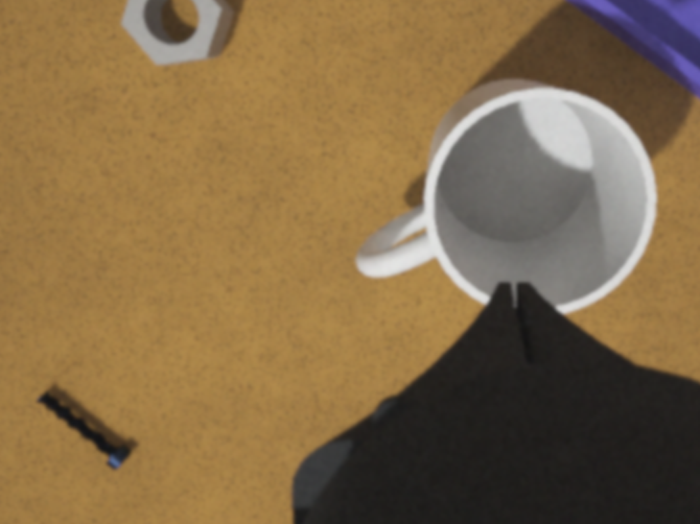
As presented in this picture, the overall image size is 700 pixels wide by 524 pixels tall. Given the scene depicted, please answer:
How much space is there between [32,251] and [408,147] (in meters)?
0.194

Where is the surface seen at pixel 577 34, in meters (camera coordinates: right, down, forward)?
(0.107, -0.107, 0.333)

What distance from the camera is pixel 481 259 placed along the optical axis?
0.315 metres

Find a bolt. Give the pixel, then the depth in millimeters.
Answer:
(86, 431), 409 millimeters

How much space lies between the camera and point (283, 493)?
0.417 meters

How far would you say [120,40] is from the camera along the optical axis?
0.361 m

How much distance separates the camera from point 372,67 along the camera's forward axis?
35.0 centimetres

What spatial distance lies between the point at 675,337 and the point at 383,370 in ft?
0.503

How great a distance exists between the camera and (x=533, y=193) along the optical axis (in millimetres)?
352

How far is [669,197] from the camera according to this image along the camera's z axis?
0.349m

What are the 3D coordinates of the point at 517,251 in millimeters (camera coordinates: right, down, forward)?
(79, -5, 342)

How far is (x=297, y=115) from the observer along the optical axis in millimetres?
360

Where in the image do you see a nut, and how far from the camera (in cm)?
(153, 3), 34.3 cm

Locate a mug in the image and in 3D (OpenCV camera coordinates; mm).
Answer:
(527, 197), at (87, -32, 353)

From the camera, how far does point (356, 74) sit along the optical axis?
35.1 cm
